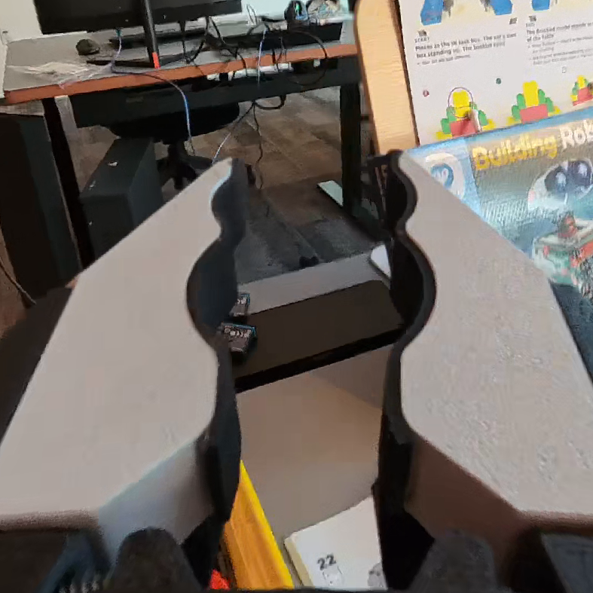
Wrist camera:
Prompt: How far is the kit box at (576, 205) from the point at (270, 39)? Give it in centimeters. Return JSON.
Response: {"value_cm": 141.3}

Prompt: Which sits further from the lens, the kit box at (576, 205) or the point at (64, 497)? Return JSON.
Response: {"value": "kit box at (576, 205)"}

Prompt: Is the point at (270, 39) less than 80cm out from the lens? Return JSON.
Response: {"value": false}

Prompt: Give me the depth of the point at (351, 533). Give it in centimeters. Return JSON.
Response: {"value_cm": 45.2}

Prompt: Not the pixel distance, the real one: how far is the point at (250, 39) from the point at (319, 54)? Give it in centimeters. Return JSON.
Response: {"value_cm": 21.1}

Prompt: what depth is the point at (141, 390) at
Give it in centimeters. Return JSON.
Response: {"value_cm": 8.0}

